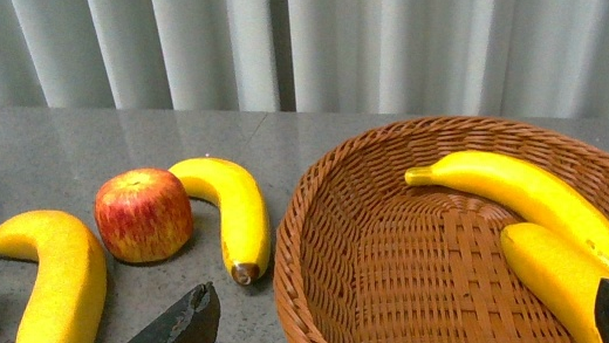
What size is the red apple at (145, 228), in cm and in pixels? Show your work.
Actual size ~ 7.1 cm
Opposite edges: (134, 170), (152, 261)
Apparent size = sqrt((152 - 134)**2 + (261 - 170)**2) = 93 px
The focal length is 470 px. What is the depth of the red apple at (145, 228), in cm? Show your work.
Depth = focal length * actual size / apparent size = 470 * 7.1 / 93 = 35.9 cm
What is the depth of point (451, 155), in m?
0.411
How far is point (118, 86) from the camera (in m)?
0.644
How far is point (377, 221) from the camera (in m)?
0.380
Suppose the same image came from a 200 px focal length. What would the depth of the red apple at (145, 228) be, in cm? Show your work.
Depth = focal length * actual size / apparent size = 200 * 7.1 / 93 = 15.3 cm
